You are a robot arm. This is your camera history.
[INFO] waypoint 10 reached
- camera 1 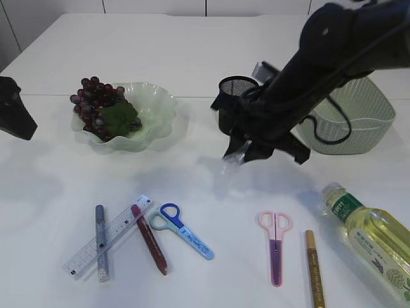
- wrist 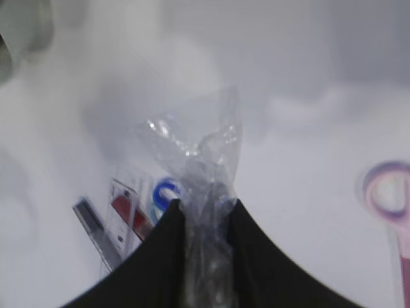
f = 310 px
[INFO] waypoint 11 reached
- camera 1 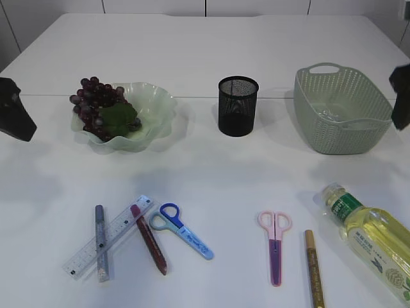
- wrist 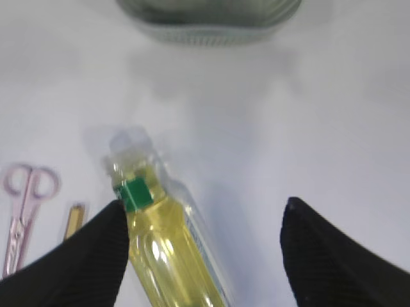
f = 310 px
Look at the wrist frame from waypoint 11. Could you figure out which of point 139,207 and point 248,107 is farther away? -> point 248,107
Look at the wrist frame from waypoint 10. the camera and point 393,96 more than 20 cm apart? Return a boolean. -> false
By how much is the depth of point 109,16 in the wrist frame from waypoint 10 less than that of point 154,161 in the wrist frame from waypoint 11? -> 9.3 cm
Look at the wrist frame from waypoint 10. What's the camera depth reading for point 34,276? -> approx. 42.8 cm
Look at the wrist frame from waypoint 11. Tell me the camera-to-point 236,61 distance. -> approx. 32.7 cm
